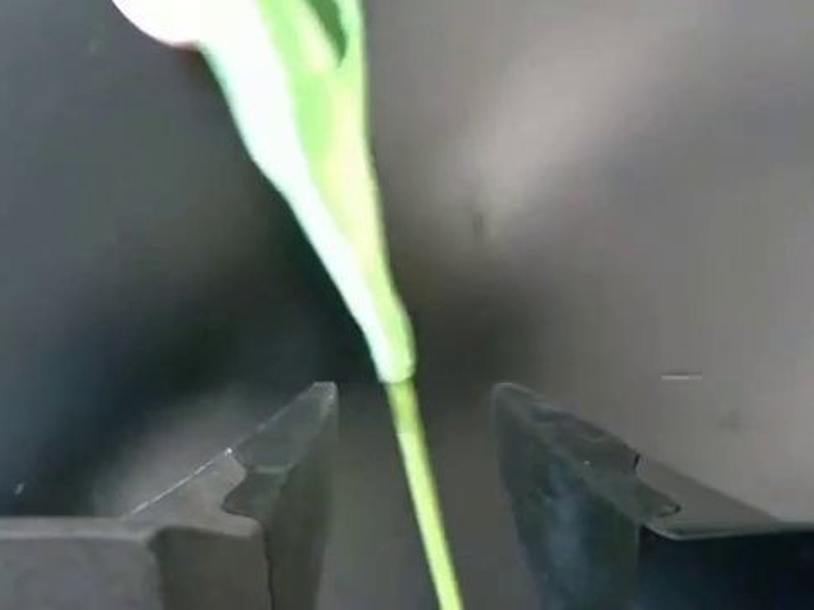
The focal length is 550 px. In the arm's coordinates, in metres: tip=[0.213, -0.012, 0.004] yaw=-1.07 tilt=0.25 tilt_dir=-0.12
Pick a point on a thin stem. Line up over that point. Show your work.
Thin stem: pixel (418, 492)
Spot straight below the gripper: (401, 383)
Offset right in the image ~ 0.004 m
Offset up in the image ~ -0.027 m
Image right, in the arm's axes = (cos(yaw), sin(yaw)) = (cos(-1.07), sin(-1.07)) = (0.480, -0.877)
Image up, in the arm's axes = (-sin(yaw), cos(yaw)) = (0.877, 0.480)
Move = offset right * image right + offset up * image up = 0.004 * (0.480, -0.877) + (-0.027) * (0.877, 0.480) = (-0.022, -0.016) m
Target = tip + move = (0.213, -0.012) + (-0.022, -0.016) = (0.191, -0.028) m
Distance to move = sqrt((-0.022)**2 + (-0.016)**2) = 0.027 m
Lined up already (within 0.02 m)? 0.027 >= 0.02, so no
